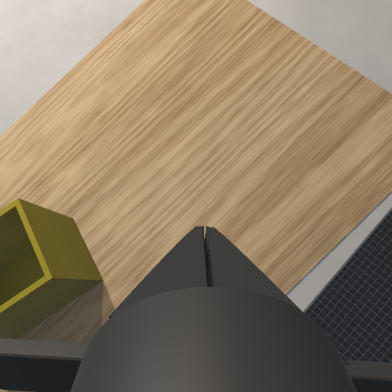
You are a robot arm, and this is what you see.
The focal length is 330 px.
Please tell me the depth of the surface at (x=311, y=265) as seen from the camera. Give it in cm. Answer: 30.9 centimetres.
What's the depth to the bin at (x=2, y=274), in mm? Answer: 364 millimetres.
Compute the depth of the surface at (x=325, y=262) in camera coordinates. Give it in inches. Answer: 12.1 inches.
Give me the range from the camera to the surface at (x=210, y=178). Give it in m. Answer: 0.350 metres.
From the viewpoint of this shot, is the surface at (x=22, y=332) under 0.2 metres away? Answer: No.
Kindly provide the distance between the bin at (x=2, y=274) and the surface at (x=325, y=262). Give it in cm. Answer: 34.1 centimetres.
